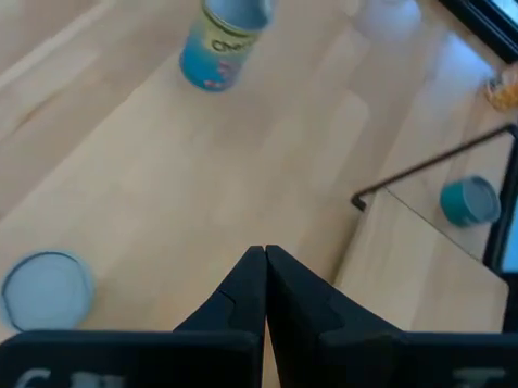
How far ahead, along the approach direction, is the shelf divider from the gripper fingers?
About 8.5 inches
How far are you from the teal can? Measure from the fingertips.
About 17.6 inches
In this picture, the shelf divider is left of the gripper or right?
Right
